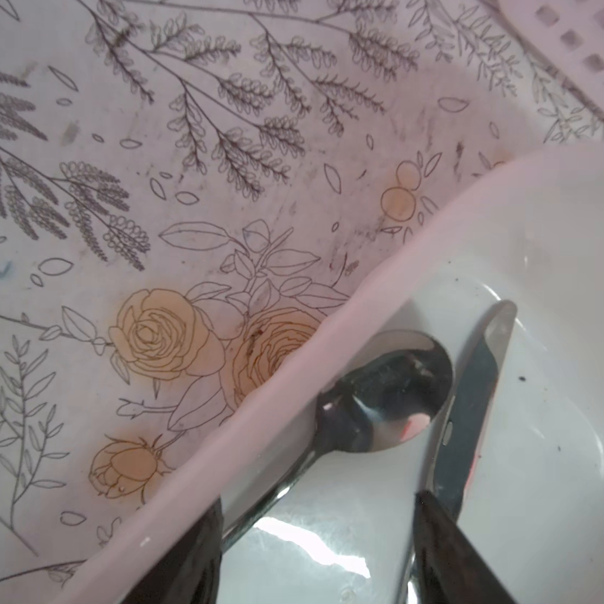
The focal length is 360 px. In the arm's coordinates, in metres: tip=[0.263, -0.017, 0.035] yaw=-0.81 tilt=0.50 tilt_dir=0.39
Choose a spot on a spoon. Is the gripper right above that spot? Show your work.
Spoon: pixel (379, 404)
Spot straight below the gripper: (300, 468)
Offset right in the image: about 0.022 m
Offset up in the image: about 0.022 m
Image right, in the arm's axes = (cos(yaw), sin(yaw)) = (cos(-0.81), sin(-0.81)) = (0.689, -0.724)
Image up, in the arm's axes = (-sin(yaw), cos(yaw)) = (0.724, 0.689)
Move = offset right * image right + offset up * image up = 0.022 * (0.689, -0.724) + 0.022 * (0.724, 0.689) = (0.031, -0.001) m
Target = tip + move = (0.263, -0.017) + (0.031, -0.001) = (0.294, -0.018) m
Distance to move = sqrt(0.031^2 + (-0.001)^2) = 0.031 m
Lined up (within 0.02 m)? 0.031 >= 0.02, so no
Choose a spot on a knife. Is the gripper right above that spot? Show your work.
Knife: pixel (455, 456)
Spot straight below the gripper: (300, 468)
Offset right in the image: about 0.054 m
Offset up in the image: about -0.001 m
Image right, in the arm's axes = (cos(yaw), sin(yaw)) = (cos(-0.81), sin(-0.81)) = (0.689, -0.724)
Image up, in the arm's axes = (-sin(yaw), cos(yaw)) = (0.724, 0.689)
Move = offset right * image right + offset up * image up = 0.054 * (0.689, -0.724) + (-0.001) * (0.724, 0.689) = (0.036, -0.040) m
Target = tip + move = (0.263, -0.017) + (0.036, -0.040) = (0.299, -0.057) m
Distance to move = sqrt(0.036^2 + (-0.040)^2) = 0.054 m
Lined up (within 0.02 m)? 0.054 >= 0.02, so no
